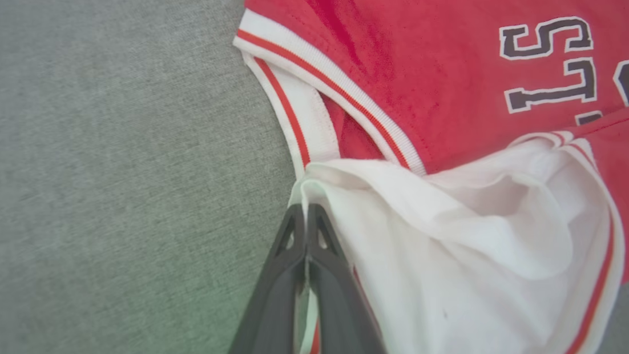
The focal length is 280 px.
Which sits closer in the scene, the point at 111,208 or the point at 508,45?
the point at 111,208

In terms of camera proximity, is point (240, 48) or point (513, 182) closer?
point (513, 182)

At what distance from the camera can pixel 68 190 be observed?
0.125 meters

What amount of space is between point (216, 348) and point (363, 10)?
17.8 cm

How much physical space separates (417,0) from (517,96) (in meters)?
0.078

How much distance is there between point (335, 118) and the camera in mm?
138

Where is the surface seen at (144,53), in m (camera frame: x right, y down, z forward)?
(-0.089, -0.065, 0.145)

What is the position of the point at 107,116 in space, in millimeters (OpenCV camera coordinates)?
(-102, -30, 135)

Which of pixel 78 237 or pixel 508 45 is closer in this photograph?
pixel 78 237

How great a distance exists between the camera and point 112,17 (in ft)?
0.493

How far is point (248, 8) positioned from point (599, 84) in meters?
0.203

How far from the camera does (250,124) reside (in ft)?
0.457

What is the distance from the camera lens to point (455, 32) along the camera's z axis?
6.19 inches

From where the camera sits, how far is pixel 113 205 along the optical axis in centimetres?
12.5

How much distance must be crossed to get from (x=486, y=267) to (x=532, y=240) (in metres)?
0.021

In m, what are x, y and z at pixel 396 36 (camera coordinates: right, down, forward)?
(0.044, -0.075, 0.151)

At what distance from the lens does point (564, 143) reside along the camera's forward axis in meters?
0.118

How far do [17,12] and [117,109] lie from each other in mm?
96

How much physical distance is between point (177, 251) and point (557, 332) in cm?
16.1

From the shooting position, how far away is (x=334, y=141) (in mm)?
133

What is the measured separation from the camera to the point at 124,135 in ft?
0.437
